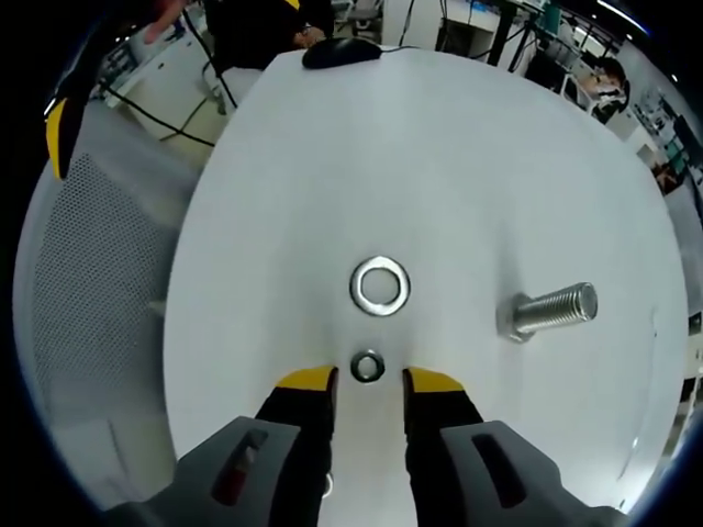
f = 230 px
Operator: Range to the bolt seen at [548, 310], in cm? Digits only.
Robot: 8.6
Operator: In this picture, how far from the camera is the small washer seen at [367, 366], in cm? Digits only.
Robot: 12.2
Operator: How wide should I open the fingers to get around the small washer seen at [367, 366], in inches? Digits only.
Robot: 0.7
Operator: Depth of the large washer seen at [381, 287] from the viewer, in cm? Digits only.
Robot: 13.5
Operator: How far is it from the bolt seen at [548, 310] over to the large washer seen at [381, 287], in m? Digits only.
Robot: 0.095
